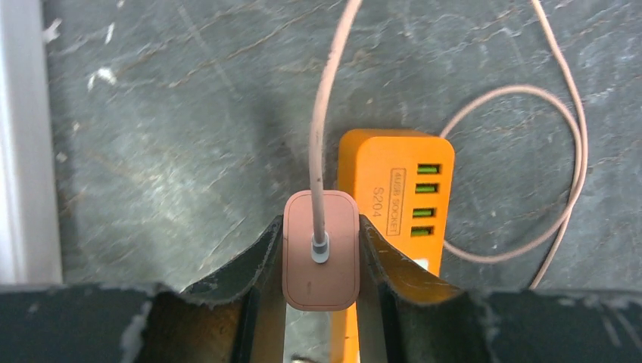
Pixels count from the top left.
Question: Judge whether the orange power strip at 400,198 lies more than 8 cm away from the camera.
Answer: yes

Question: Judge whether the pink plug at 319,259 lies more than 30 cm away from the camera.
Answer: no

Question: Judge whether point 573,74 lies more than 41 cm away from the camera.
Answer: no

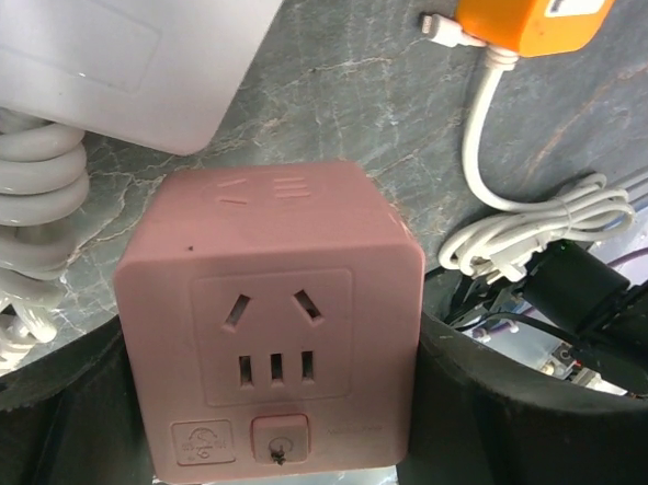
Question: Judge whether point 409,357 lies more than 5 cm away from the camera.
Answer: yes

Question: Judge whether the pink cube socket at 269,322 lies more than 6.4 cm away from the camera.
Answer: yes

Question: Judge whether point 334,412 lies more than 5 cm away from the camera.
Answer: yes

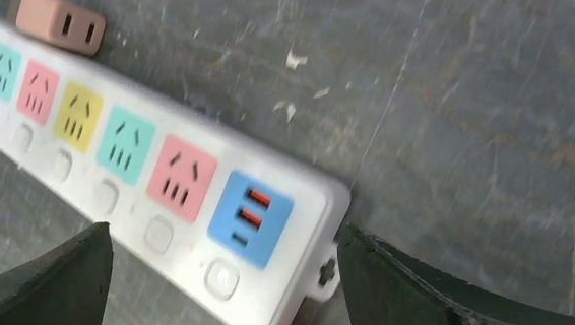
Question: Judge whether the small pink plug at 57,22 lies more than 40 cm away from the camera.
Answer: no

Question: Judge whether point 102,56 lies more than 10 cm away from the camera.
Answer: yes

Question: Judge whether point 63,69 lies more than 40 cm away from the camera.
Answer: no

